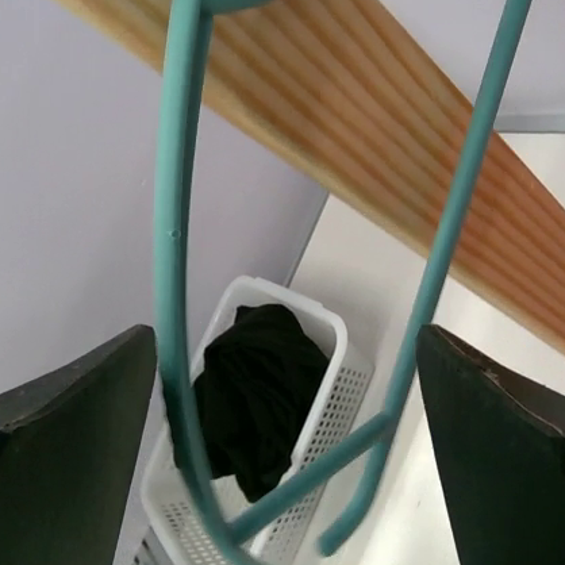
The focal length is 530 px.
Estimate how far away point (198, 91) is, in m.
0.106
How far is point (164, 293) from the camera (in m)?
0.119
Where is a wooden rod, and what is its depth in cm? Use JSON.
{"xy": [315, 72], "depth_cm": 13.0}
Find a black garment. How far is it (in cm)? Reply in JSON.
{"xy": [254, 389], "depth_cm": 58.8}
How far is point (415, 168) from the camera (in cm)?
15.7
